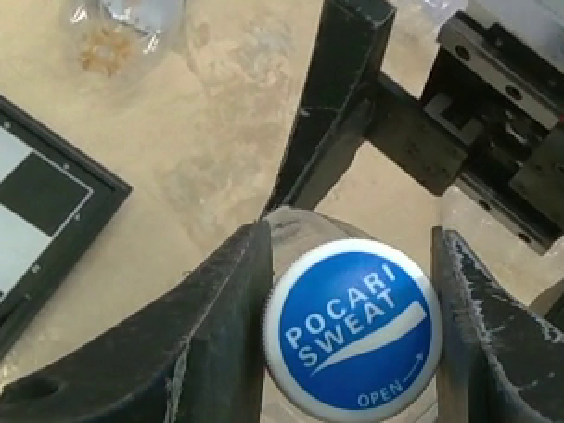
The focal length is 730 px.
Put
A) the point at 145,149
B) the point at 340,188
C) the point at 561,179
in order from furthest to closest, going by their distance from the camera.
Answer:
1. the point at 340,188
2. the point at 145,149
3. the point at 561,179

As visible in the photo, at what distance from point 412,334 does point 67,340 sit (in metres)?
0.284

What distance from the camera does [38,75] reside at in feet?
1.425

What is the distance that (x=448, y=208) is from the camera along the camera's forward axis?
56.7 cm

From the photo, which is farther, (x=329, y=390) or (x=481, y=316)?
(x=329, y=390)

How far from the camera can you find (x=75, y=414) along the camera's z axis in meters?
0.066

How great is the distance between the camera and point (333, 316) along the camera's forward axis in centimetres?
11.7

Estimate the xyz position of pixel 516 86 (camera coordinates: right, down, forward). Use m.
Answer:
(0.070, -0.037, 0.207)

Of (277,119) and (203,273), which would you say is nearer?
(203,273)

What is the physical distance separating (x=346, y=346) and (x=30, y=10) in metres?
0.401

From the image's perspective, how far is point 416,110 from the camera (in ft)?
0.829

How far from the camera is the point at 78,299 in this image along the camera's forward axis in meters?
0.383

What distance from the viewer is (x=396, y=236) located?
1.714 ft

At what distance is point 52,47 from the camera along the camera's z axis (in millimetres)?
449

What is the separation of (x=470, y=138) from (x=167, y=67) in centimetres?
28.9

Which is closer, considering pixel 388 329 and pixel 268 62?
pixel 388 329

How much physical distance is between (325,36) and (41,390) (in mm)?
164

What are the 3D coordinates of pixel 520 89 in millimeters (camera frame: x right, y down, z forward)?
(71, -36, 207)

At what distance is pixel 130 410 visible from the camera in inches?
2.72

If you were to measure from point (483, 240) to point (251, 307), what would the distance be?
478 mm

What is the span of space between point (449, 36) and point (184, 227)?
25.4cm

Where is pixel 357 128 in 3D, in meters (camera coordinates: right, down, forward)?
(0.027, -0.029, 0.257)

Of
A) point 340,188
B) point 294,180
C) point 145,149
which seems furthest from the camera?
point 340,188
